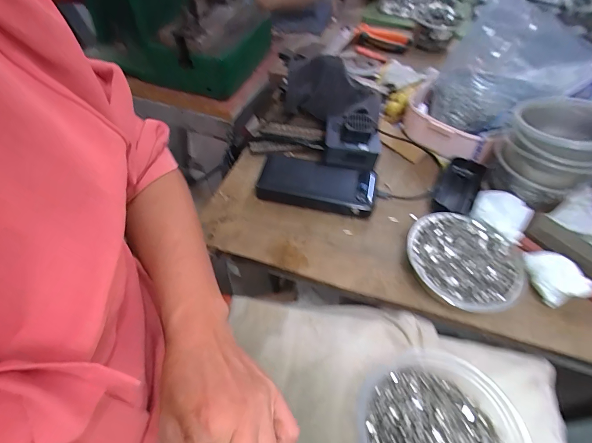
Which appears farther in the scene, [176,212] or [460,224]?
[460,224]

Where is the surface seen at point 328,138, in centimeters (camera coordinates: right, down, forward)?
(4.5, -11.5, 45.8)

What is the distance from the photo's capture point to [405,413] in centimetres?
28.2

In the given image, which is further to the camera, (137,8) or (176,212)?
(137,8)

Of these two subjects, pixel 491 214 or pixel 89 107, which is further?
pixel 491 214

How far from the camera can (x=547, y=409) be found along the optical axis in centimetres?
33.9

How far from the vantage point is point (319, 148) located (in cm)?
46.8

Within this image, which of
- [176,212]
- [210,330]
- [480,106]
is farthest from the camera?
[480,106]

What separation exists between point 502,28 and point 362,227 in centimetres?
50.1

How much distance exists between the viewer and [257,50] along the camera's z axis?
2.182ft

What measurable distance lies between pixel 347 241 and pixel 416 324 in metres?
0.122

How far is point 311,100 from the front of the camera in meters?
0.520

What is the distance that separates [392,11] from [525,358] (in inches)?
32.29

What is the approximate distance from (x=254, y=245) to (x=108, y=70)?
22.0cm

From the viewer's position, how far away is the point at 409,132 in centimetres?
51.5

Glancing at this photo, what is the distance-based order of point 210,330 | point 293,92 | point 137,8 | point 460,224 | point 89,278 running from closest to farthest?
point 89,278, point 210,330, point 460,224, point 293,92, point 137,8

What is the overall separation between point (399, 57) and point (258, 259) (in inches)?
21.07

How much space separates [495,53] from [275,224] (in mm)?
347

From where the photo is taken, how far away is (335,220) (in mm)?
425

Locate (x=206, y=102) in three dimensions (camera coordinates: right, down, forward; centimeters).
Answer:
(-17.0, -22.6, 63.0)

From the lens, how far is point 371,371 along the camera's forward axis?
0.323 meters

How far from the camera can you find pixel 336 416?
11.93 inches

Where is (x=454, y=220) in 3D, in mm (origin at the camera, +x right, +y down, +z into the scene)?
(190, -1, 397)
